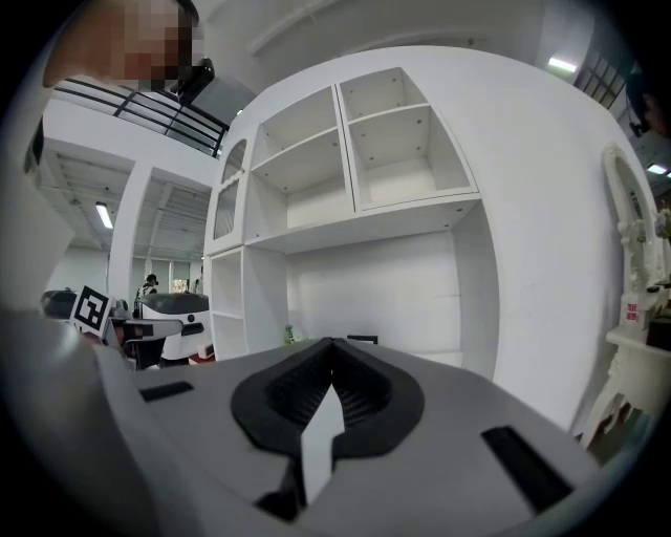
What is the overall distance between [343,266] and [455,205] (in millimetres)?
468

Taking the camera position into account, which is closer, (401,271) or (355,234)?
(355,234)

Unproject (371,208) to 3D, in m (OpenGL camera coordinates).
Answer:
(0.082, 0.126, -0.345)

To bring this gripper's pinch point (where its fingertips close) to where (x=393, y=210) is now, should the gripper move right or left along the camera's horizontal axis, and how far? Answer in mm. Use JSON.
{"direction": "right", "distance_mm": 133}

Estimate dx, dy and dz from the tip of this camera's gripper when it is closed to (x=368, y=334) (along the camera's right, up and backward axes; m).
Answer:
(0.137, -0.229, -0.486)

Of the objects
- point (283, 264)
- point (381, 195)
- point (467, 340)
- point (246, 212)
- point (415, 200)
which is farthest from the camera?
point (283, 264)

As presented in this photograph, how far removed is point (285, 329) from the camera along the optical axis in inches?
25.13

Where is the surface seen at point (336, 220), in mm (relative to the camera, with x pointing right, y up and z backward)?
(0, 104, -377)

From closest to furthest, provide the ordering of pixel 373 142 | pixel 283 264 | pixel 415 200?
pixel 415 200, pixel 373 142, pixel 283 264

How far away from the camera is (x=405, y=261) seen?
558 millimetres

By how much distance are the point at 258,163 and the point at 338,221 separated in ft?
1.696

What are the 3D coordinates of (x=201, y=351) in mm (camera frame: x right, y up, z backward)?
(-702, -464, -616)

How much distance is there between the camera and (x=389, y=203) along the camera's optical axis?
330 mm

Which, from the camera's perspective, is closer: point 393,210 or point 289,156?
point 393,210

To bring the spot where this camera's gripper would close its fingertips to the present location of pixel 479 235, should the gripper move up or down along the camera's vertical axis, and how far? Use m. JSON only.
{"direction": "up", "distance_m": 0.118}

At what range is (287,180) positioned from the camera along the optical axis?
645 mm

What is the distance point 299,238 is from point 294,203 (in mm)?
340

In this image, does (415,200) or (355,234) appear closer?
(415,200)

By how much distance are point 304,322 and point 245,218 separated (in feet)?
1.734

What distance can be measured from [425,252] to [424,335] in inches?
11.85

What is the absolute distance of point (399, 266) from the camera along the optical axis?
56.5 centimetres

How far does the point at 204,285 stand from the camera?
1300 millimetres

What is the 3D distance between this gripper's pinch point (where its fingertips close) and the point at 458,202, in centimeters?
37.0

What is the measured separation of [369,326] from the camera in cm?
59.5

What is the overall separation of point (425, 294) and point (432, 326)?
121 millimetres

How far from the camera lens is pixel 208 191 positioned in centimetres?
160.6

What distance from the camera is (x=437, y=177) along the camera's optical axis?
452 mm
